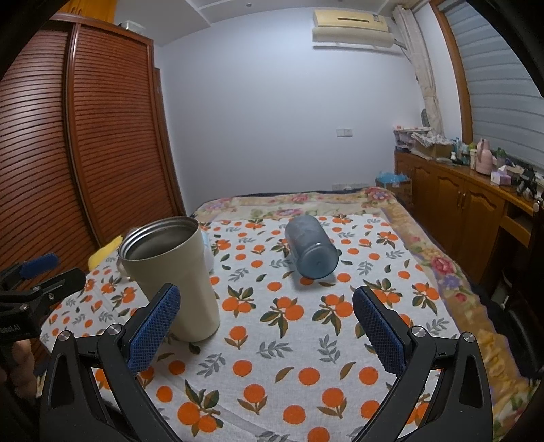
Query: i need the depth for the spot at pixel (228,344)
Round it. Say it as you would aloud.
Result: twenty-one centimetres
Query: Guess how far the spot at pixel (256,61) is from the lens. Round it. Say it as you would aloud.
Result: one hundred seventy-four centimetres
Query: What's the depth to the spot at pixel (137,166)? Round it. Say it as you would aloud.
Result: one hundred four centimetres
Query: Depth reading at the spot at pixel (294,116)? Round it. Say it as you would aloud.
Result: one hundred ninety-nine centimetres
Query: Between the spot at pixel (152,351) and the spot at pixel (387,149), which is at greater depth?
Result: the spot at pixel (387,149)
